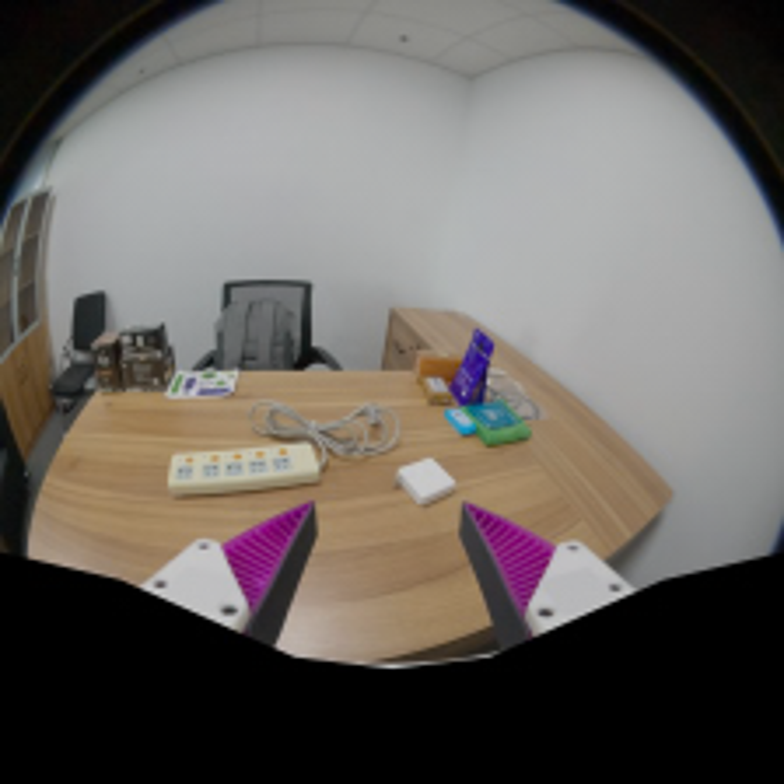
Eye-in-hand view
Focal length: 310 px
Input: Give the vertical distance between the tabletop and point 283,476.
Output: approx. 0.03 meters
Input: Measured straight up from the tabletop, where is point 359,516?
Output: approx. 0.00 meters
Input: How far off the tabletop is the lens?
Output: approx. 0.40 meters
